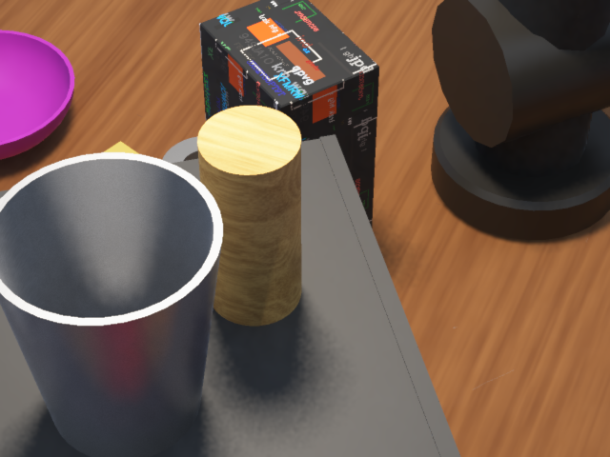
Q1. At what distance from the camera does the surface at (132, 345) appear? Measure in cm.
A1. Roughly 48.1 cm from the viewpoint.

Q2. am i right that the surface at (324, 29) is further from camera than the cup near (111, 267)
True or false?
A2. true

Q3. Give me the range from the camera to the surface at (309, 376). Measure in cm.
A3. About 57.2 cm.

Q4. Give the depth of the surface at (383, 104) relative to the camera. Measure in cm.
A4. Around 104.1 cm.

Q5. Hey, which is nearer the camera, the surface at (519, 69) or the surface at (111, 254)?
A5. The nearer one is the surface at (111, 254).

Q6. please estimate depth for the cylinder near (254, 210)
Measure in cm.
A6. It's 54.3 cm away.

